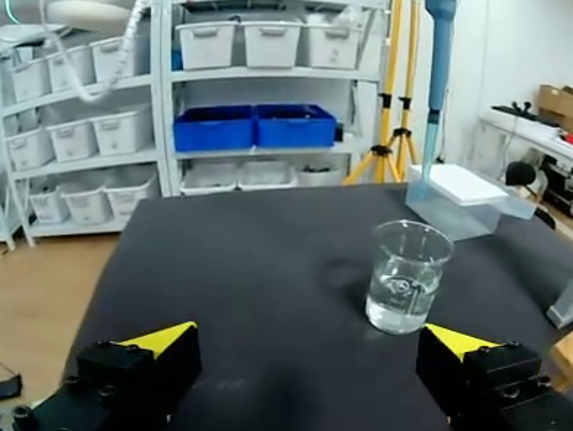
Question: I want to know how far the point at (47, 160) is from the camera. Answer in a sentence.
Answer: The distance from the camera to the point at (47, 160) is 1.523 m.

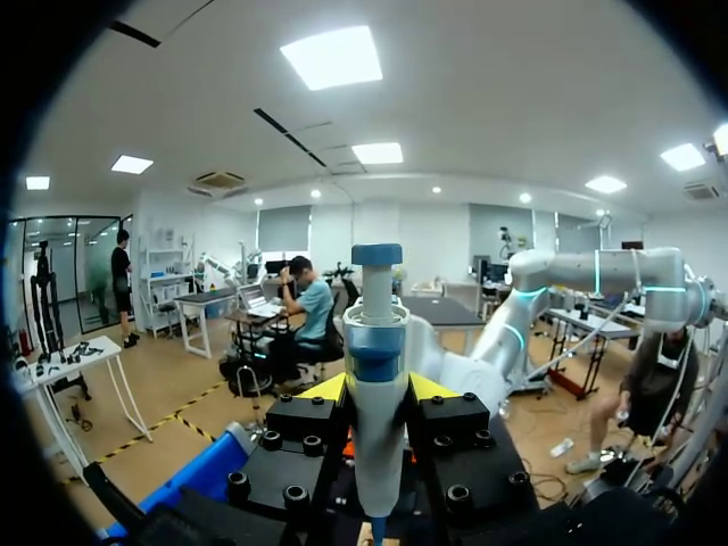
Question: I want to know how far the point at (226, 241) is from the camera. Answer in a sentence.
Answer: The distance from the camera to the point at (226, 241) is 4.903 m.

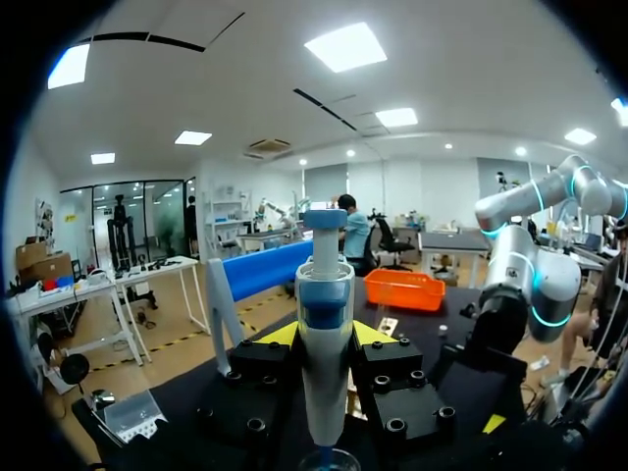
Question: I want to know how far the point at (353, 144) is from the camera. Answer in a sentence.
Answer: The distance from the camera to the point at (353, 144) is 4.062 m.

